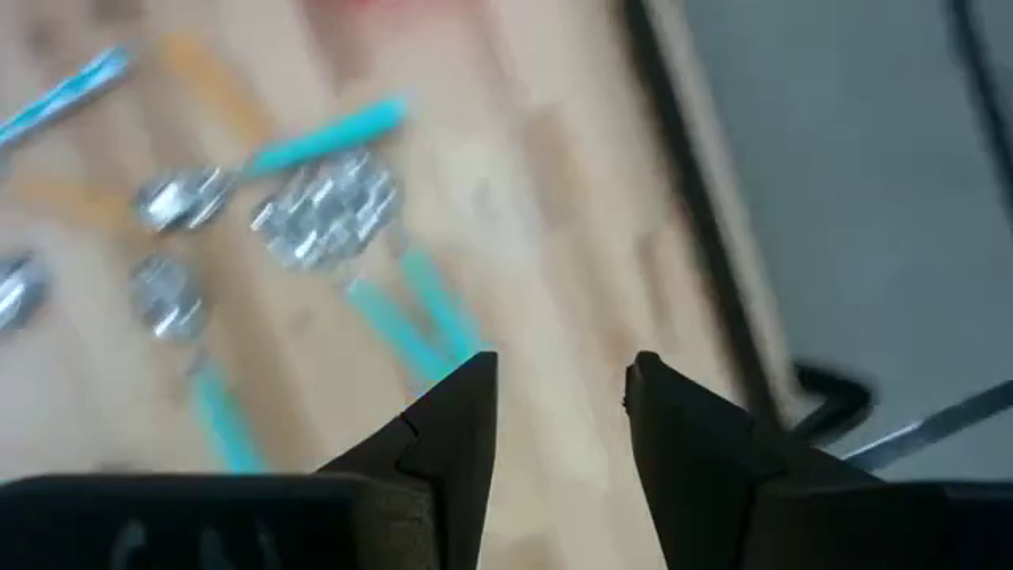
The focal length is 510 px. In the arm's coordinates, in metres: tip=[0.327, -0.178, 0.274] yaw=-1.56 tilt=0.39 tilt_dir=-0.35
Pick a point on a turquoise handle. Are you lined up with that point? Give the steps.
Turquoise handle: pixel (377, 119)
Spot straight below the gripper: (472, 315)
Offset right in the image: about -0.067 m
Offset up in the image: about 0.140 m
Image right, in the arm's axes = (cos(yaw), sin(yaw)) = (cos(-1.56), sin(-1.56)) = (0.011, -1.000)
Image up, in the arm's axes = (-sin(yaw), cos(yaw)) = (1.000, 0.011)
Move = offset right * image right + offset up * image up = -0.067 * (0.011, -1.000) + 0.140 * (1.000, 0.011) = (0.139, 0.069) m
Goal = tip + move = (0.327, -0.178) + (0.139, 0.069) = (0.466, -0.109) m
Length of the move = sqrt(0.139^2 + 0.069^2) = 0.155 m
Lined up (within 0.02 m)? 0.155 >= 0.02, so no
